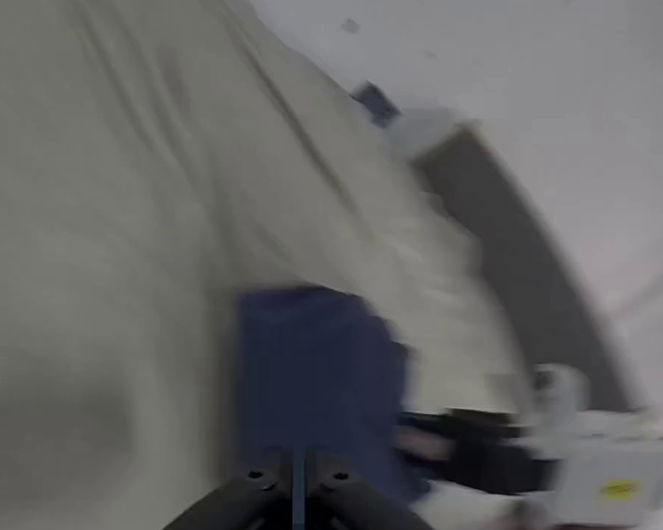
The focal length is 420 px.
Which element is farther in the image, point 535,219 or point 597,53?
point 597,53

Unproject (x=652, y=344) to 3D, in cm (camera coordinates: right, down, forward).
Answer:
(391.4, 95.1, 418.9)

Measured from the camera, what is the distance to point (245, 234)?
29.1 cm

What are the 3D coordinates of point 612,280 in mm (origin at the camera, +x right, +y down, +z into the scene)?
(2626, 143, 3428)

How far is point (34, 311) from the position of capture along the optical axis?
13.5 cm

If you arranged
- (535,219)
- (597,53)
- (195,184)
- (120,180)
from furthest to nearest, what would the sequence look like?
1. (597,53)
2. (535,219)
3. (195,184)
4. (120,180)

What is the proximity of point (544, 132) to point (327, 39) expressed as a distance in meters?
1.146

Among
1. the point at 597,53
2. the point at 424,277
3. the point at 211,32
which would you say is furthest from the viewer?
the point at 597,53

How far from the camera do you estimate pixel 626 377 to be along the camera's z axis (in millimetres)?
881

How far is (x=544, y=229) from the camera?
1.168 meters

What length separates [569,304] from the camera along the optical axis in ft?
3.414

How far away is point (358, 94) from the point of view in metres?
1.374

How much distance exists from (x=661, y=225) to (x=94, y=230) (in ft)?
12.964

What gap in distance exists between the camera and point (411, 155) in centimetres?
159.3

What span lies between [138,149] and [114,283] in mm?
98

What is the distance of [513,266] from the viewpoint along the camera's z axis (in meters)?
1.173

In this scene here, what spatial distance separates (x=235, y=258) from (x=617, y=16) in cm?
191.2

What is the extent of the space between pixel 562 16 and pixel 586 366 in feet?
4.078

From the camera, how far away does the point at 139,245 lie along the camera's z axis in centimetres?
20.1

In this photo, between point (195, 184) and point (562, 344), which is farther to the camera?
point (562, 344)

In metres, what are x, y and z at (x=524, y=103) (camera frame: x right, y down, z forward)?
(0.815, -0.670, 1.588)

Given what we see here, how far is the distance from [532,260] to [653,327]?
4613mm

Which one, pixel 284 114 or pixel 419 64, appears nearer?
pixel 284 114
